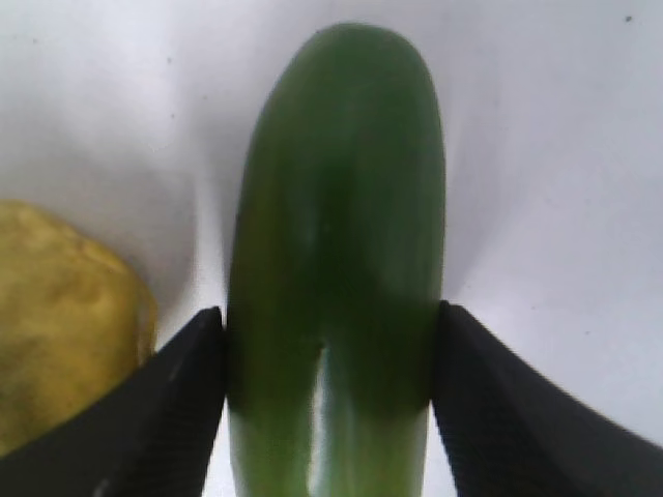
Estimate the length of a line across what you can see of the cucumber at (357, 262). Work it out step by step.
Physical size ~ 4.4 cm
Edge pixels: (233, 257), (440, 266)
Size in the image = sqrt((440 - 233)**2 + (266 - 257)**2) = 207 px
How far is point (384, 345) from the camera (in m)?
0.097
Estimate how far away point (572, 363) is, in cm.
13.4
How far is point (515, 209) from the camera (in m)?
0.121
